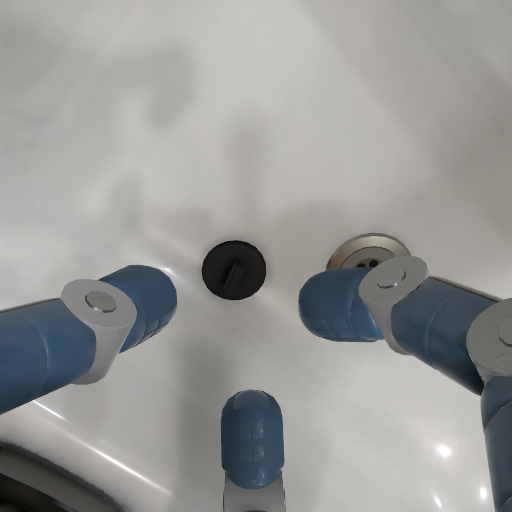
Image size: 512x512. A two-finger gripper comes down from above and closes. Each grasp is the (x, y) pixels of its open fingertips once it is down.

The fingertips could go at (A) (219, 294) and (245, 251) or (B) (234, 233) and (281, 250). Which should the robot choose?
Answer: A

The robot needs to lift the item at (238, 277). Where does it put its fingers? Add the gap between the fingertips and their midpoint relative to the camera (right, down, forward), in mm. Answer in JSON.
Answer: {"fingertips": [[211, 267], [255, 279]], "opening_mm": 29, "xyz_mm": [-14, 11, 304]}

